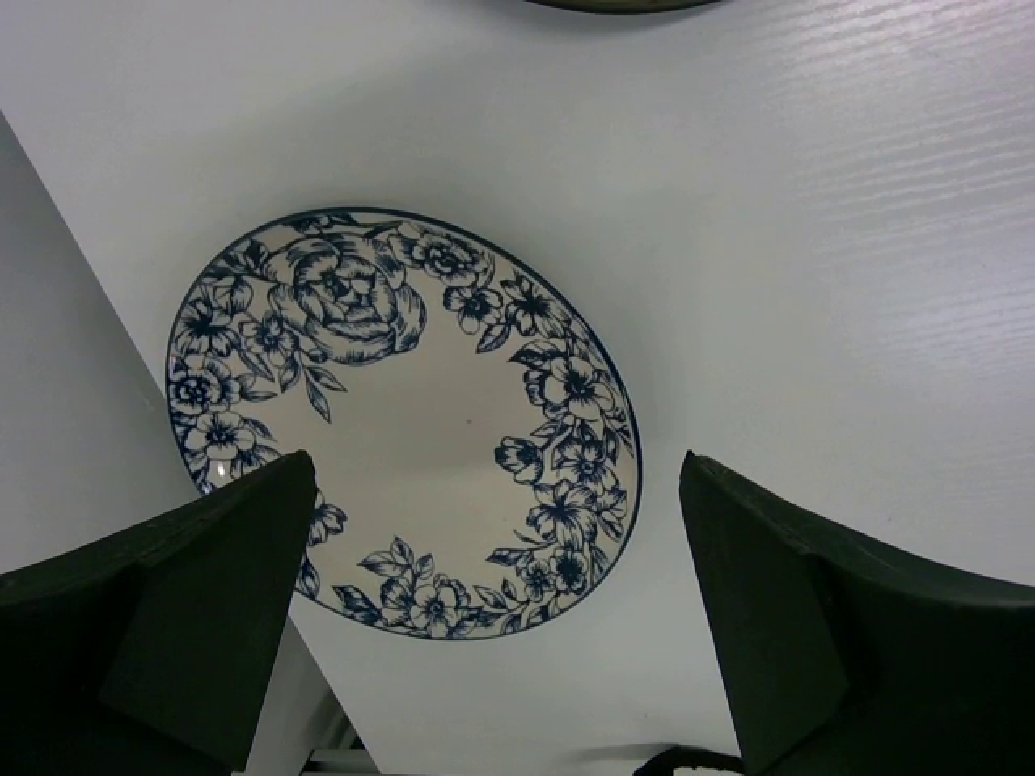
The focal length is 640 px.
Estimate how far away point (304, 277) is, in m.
0.260
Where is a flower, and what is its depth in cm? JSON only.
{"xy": [519, 456], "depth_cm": 28.1}
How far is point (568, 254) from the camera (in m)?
0.244
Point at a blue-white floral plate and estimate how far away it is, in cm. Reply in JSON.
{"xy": [372, 338], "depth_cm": 27.0}
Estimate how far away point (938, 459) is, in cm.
24.9
